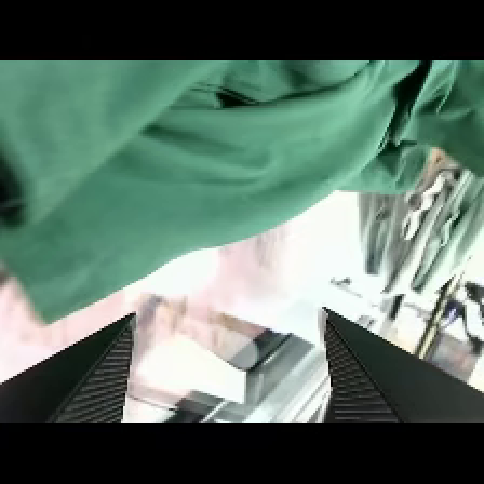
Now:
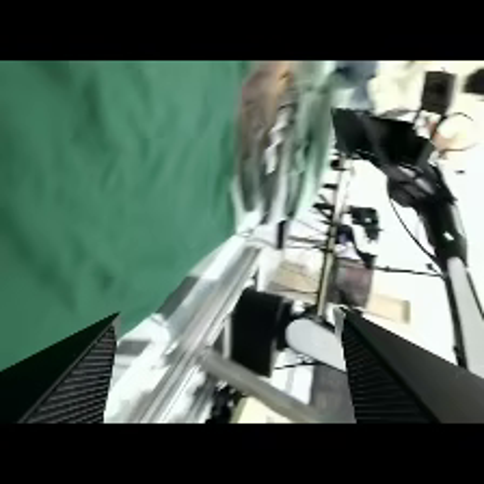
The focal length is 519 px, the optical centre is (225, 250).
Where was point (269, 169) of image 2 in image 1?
[408, 235]
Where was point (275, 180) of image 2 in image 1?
[411, 247]
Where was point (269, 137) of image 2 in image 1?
[416, 201]
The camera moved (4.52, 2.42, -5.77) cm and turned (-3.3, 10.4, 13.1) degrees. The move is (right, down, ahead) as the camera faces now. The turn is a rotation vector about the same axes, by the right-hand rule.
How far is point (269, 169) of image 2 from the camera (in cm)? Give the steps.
Match in image 1: (408, 235)
Lens distortion: small
Corrected for the turn = (408, 235) rotated by (3.3, -10.4, -13.1) degrees = (298, 177)
Parallax in x = 298 - 269 = 29 px
Pixels from centre = 298 - 225 = 73 px
Depth = (focal length × move right - pixels from centre × move ahead) / parallax = (519 × 4.52 - 73 × (-5.77)) / 29 = (2345.88 - (-421.21)) / 29 = 2767.09 / 29 = 95.4 cm
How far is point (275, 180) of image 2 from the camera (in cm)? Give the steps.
Match in image 1: (411, 247)
Lens distortion: small
Corrected for the turn = (411, 247) rotated by (3.3, -10.4, -13.1) degrees = (303, 188)
Parallax in x = 303 - 275 = 28 px
Pixels from centre = 303 - 225 = 78 px
Depth = (focal length × move right - pixels from centre × move ahead) / parallax = (519 × 4.52 - 78 × (-5.77)) / 28 = (2345.88 - (-450.06)) / 28 = 2795.94 / 28 = 99.9 cm
